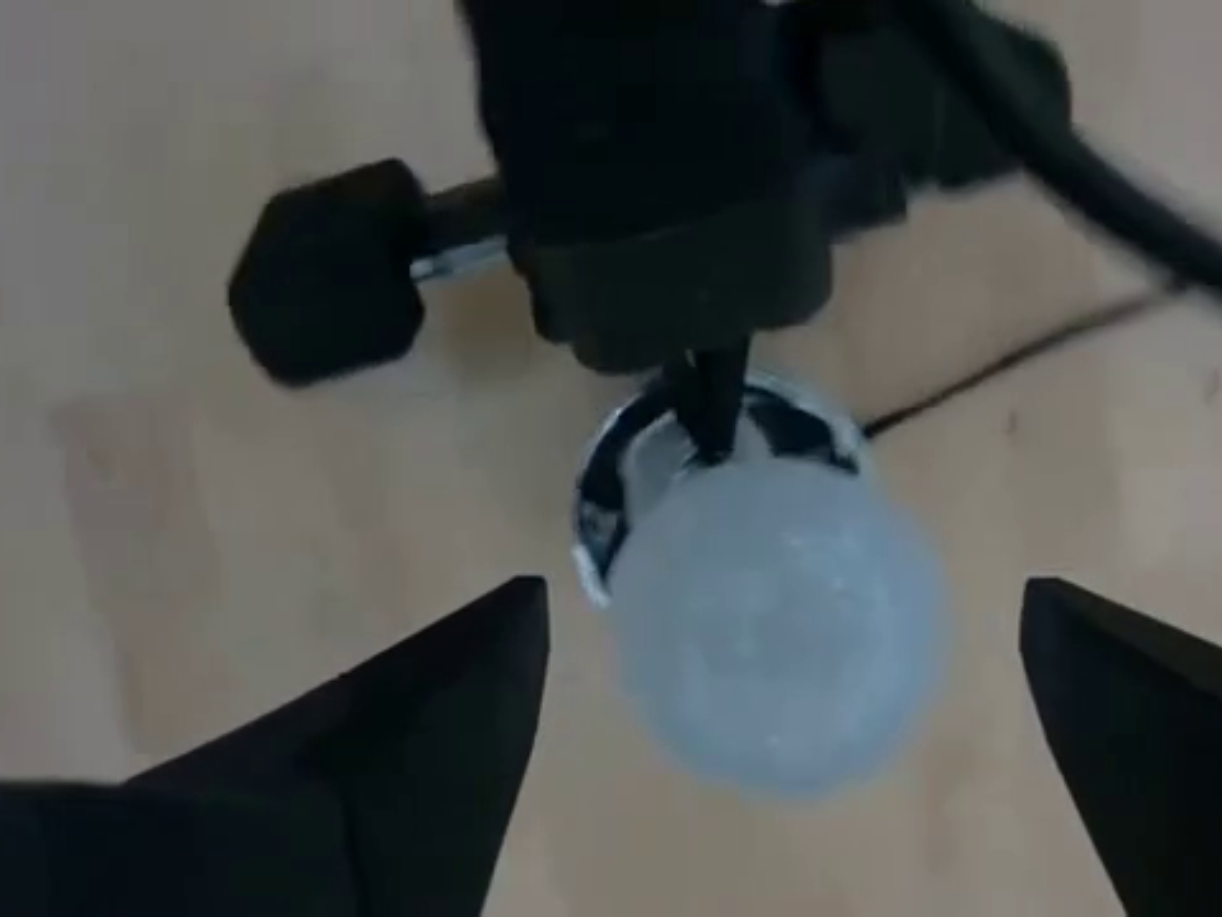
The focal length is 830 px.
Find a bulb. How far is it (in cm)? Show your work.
Pixel: (775, 587)
Edges: (775, 459), (775, 796)
Size in the image = 796 − 459 = 337 px
Real size ≈ 5.5 cm
Distance from the camera = focal length × real size ÷ size in the image = 830 × 5.5 ÷ 337 = 13.5 cm
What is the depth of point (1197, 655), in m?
0.080
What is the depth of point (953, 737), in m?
0.289
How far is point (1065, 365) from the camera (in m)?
0.278
